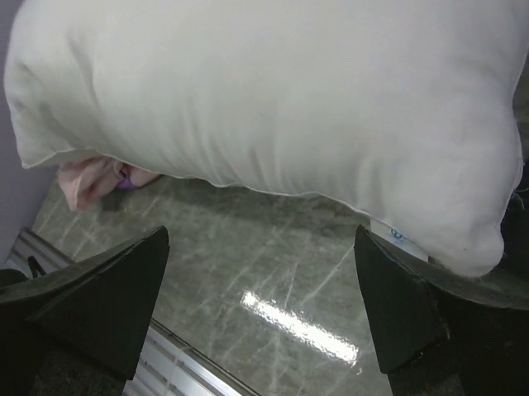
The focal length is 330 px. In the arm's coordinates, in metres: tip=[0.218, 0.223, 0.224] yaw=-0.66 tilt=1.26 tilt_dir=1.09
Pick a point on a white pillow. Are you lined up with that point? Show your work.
White pillow: pixel (369, 105)
Going straight down, the gripper lands at: (371, 276)
Gap right in the picture ≈ 0.047 m
Gap up in the picture ≈ 0.087 m
Picture right, in the arm's axes = (cos(yaw), sin(yaw)) = (cos(-0.66), sin(-0.66)) = (0.790, -0.613)
Picture up, in the arm's axes = (-sin(yaw), cos(yaw)) = (0.613, 0.790)
Move = gap right * picture right + gap up * picture up = 0.047 * (0.790, -0.613) + 0.087 * (0.613, 0.790) = (0.090, 0.040) m
Goal = tip + move = (0.218, 0.223) + (0.090, 0.040) = (0.308, 0.263) m
Distance to move = sqrt(0.090^2 + 0.040^2) = 0.098 m
Lined up (within 0.02 m)? 0.098 >= 0.02, so no
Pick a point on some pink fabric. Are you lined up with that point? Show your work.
Pink fabric: pixel (87, 181)
Going straight down, the gripper lands at: (371, 276)
Gap right in the picture ≈ -0.387 m
Gap up in the picture ≈ 0.150 m
Picture right, in the arm's axes = (cos(yaw), sin(yaw)) = (cos(-0.66), sin(-0.66)) = (0.790, -0.613)
Picture up, in the arm's axes = (-sin(yaw), cos(yaw)) = (0.613, 0.790)
Move = gap right * picture right + gap up * picture up = -0.387 * (0.790, -0.613) + 0.150 * (0.613, 0.790) = (-0.214, 0.356) m
Goal = tip + move = (0.218, 0.223) + (-0.214, 0.356) = (0.004, 0.579) m
Distance to move = sqrt((-0.214)^2 + 0.356^2) = 0.415 m
Lined up (within 0.02 m)? 0.415 >= 0.02, so no
